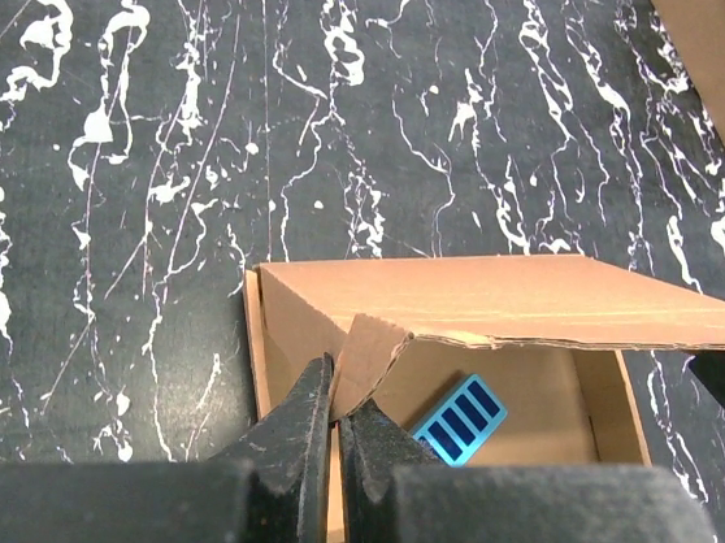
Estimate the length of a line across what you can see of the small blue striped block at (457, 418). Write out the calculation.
Physical span ≈ 2.9 cm
Edges: (442, 402), (482, 443)
Apparent span = sqrt((482 - 442)^2 + (443 - 402)^2) = 57 px
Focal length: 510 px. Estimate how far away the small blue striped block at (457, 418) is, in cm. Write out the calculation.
Distance from the camera = focal length * physical span / apparent span = 510 * 2.9 / 57 = 25.9 cm
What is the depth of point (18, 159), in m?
0.247
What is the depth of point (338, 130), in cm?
30.7
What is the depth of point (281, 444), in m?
0.088
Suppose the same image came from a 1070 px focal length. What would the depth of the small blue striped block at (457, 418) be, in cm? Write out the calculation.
Distance from the camera = focal length * physical span / apparent span = 1070 * 2.9 / 57 = 54.4 cm
